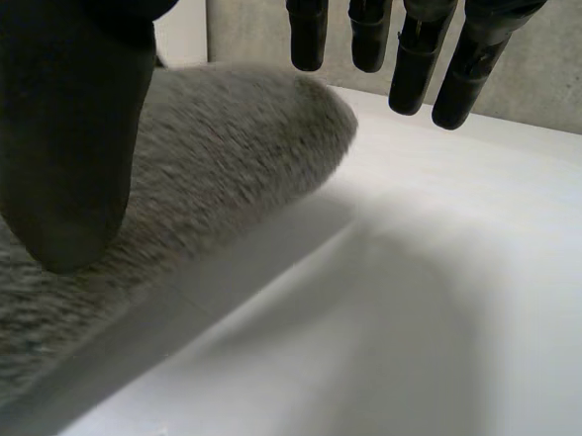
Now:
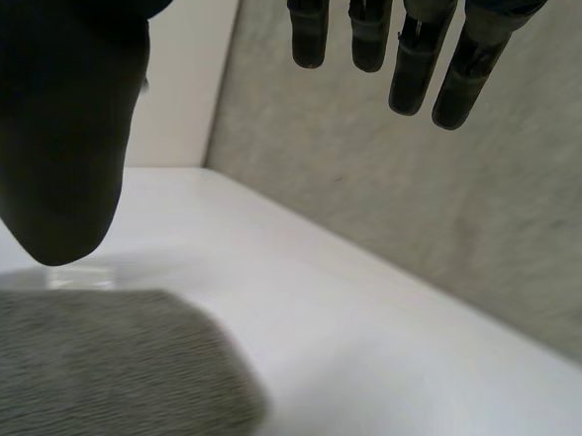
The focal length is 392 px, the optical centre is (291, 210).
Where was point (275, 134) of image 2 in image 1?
[277, 0]
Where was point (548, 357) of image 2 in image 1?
out of view
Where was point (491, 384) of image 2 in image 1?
[574, 172]
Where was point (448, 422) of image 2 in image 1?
[535, 203]
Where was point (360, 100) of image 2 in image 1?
out of view
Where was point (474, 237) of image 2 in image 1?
[525, 41]
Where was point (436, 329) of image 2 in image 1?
[498, 141]
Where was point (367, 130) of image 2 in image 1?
out of view
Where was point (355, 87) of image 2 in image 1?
out of view
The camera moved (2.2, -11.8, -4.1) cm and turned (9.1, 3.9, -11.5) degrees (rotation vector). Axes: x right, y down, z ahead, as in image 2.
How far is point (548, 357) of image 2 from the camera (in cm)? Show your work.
Match in image 1: out of view, so can't triangulate
Estimated depth ≈ 51.9 cm
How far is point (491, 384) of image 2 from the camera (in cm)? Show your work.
Match in image 1: (574, 172)
Lens distortion: small
Without the rotation = (574, 172) rotated by (-9.1, -3.9, 11.5) degrees = (533, 287)
Parallax in y = 287 − 384 = -97 px
Pixels from centre = 287 − 210 = 77 px
Depth = (focal length × move down − pixels from centre × move ahead) ÷ parallax = (392 × (-11.8) − 77 × (-4.1)) ÷ (-97) = (-4625.6 − (-315.7)) ÷ (-97) = -4309.9 ÷ (-97) = 44.4 cm
